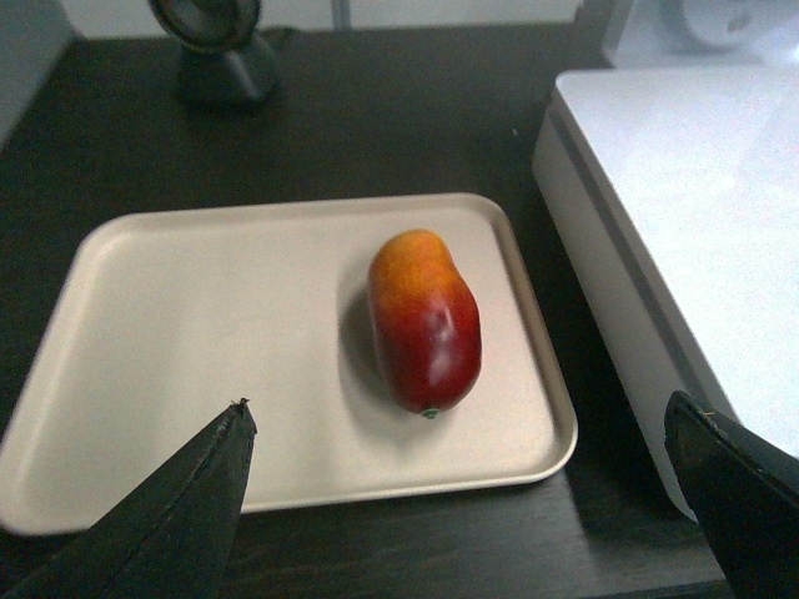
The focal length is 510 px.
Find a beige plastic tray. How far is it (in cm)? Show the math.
Pixel: (189, 325)
Endpoints: (26, 381), (543, 326)
Apparent size = sqrt((543 - 26)^2 + (381 - 326)^2) = 520 px
Actual size ≈ 30.2 cm
Distance from the camera = focal length * actual size / apparent size = 510 * 30.2 / 520 = 29.6 cm
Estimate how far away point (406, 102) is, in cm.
48.4
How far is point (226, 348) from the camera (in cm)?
30.7
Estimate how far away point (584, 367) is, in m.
0.302
